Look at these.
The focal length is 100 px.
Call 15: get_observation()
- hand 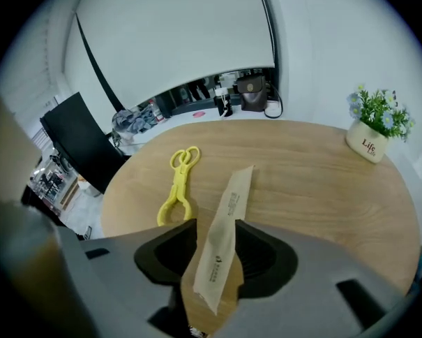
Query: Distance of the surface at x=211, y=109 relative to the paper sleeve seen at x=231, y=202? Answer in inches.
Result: 31.0
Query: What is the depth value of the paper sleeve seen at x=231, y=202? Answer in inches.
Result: 5.2
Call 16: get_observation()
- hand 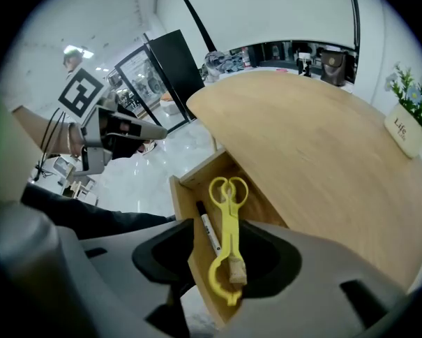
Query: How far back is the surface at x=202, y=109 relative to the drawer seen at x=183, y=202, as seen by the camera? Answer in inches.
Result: 3.3
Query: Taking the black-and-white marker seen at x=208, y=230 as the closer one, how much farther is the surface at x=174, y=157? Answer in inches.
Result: 32.7
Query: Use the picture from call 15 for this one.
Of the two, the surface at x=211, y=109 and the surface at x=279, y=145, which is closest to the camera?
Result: surface at x=279, y=145
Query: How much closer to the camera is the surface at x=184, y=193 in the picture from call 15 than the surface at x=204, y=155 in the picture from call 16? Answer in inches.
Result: 27.4
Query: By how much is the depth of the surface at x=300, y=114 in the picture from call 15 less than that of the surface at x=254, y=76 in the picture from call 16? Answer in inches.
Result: 2.0
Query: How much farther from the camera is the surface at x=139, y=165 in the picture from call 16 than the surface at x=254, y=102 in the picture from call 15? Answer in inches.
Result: 30.1
